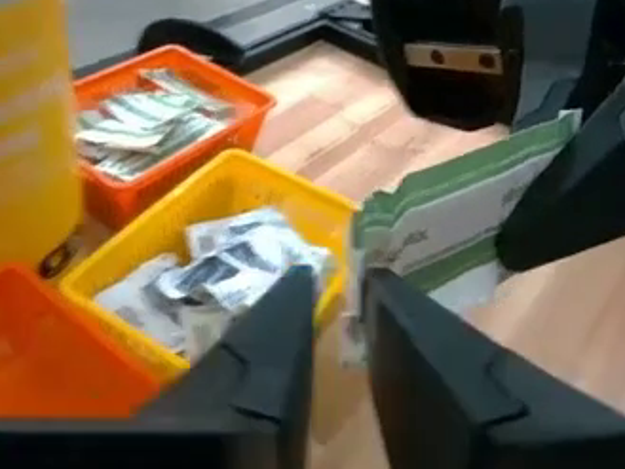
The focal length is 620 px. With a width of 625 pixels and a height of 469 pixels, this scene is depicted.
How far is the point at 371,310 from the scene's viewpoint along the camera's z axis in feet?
0.32

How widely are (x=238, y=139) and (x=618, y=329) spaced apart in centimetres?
28.5

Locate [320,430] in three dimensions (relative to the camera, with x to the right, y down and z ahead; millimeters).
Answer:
(3, 102, 328)

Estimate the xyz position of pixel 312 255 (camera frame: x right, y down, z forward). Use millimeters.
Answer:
(-1, 12, 356)

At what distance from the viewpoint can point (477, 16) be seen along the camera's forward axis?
0.675 feet

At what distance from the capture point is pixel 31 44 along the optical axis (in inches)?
9.87

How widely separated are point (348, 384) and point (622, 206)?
232 mm

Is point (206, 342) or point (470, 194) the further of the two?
point (206, 342)

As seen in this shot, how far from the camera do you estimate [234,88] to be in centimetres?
46.4

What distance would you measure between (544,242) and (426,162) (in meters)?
0.39

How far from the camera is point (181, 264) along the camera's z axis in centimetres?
37.6

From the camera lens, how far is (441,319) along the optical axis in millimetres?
85

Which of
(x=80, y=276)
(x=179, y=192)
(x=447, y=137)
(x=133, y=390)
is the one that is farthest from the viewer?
(x=447, y=137)

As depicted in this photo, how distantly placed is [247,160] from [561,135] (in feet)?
0.89

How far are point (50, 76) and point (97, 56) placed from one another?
7.032 ft

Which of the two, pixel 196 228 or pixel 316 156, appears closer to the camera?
pixel 196 228

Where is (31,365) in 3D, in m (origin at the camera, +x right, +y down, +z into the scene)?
(-0.149, 0.069, 0.322)

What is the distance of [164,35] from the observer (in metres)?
0.54

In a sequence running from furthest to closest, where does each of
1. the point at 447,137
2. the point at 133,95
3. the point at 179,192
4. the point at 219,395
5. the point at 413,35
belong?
the point at 447,137, the point at 133,95, the point at 179,192, the point at 413,35, the point at 219,395

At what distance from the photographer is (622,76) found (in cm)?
17.3

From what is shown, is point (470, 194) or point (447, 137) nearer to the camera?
point (470, 194)

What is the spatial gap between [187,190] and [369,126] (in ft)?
0.79

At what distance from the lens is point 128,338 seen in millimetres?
282
